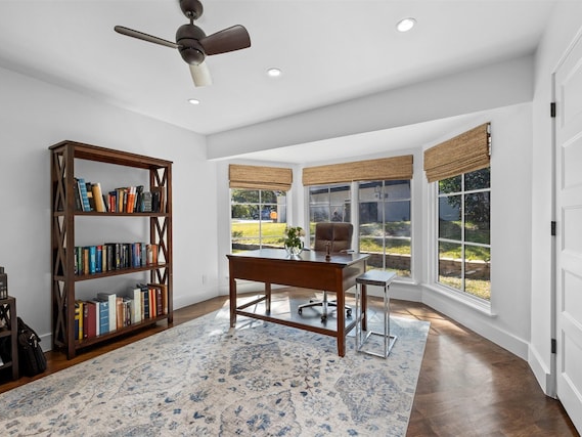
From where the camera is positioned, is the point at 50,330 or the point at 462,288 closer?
the point at 50,330

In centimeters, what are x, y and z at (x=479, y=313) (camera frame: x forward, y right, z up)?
(291, 190, -96)

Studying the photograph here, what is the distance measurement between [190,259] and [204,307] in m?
0.69

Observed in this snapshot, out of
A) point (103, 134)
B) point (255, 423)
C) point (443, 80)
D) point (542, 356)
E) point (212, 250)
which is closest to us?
point (255, 423)

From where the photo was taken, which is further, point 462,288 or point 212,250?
point 212,250

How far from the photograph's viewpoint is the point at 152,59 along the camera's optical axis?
7.72ft

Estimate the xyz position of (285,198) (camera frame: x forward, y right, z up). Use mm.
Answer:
(5170, -86, 361)

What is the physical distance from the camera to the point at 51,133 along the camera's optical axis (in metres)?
2.79

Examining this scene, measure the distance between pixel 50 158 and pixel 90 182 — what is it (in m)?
0.39

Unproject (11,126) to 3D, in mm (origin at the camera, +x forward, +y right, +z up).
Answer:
(2544, -2386, 787)

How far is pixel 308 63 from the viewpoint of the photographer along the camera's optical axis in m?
2.41

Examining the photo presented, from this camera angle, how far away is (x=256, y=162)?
4827 millimetres

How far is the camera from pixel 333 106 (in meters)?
3.27

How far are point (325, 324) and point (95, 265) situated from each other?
2308 mm

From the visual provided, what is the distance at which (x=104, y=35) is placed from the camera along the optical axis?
2043mm

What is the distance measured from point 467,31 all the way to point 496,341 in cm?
261

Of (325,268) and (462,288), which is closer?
(325,268)

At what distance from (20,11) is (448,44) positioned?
283 cm

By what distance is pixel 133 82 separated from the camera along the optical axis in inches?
108

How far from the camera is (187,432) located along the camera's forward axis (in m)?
1.64

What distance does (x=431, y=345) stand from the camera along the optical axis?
269 centimetres

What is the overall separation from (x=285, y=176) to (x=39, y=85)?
3.23 metres

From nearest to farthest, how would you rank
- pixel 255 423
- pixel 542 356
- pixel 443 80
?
pixel 255 423
pixel 542 356
pixel 443 80
